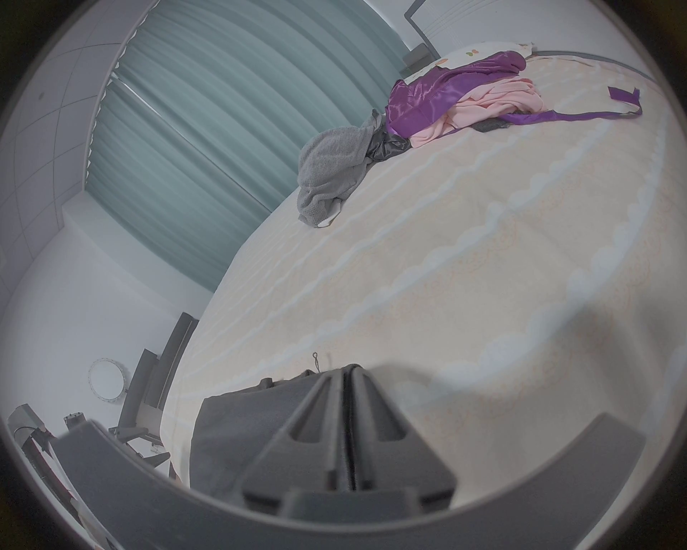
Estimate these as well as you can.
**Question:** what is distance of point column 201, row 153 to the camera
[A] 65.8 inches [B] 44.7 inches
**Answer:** B

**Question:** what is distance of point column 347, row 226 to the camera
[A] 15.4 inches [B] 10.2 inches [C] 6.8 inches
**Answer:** B

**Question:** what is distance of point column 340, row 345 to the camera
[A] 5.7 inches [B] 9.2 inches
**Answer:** A

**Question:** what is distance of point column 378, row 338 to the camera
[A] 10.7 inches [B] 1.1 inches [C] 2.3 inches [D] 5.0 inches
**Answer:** D

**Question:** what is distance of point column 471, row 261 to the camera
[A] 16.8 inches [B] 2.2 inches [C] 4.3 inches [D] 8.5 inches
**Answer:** C

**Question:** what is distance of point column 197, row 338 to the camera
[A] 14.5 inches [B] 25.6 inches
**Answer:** B

